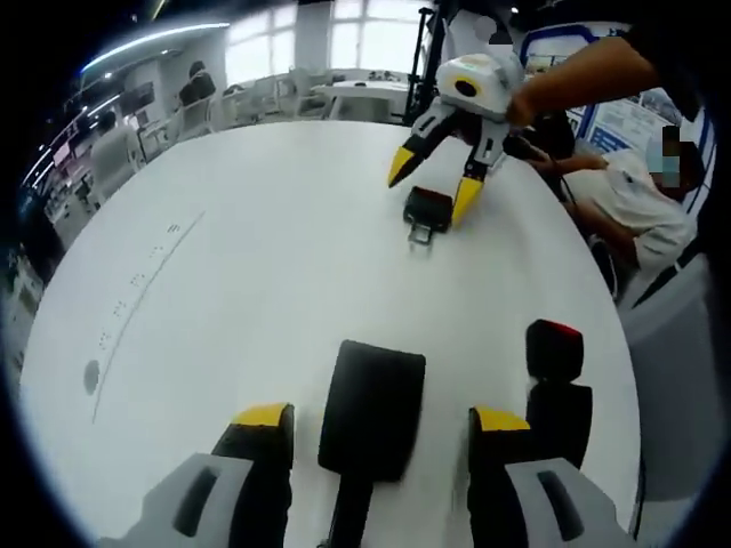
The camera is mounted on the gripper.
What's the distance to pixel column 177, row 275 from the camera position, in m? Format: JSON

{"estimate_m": 0.192}

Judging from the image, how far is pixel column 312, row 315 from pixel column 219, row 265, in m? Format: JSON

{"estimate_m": 0.118}

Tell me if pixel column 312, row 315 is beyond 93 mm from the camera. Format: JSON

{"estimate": true}

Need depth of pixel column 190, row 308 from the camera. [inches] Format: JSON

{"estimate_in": 6.8}

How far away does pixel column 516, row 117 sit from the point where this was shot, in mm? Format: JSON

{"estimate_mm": 192}

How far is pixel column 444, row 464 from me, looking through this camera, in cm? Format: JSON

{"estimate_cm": 12.2}

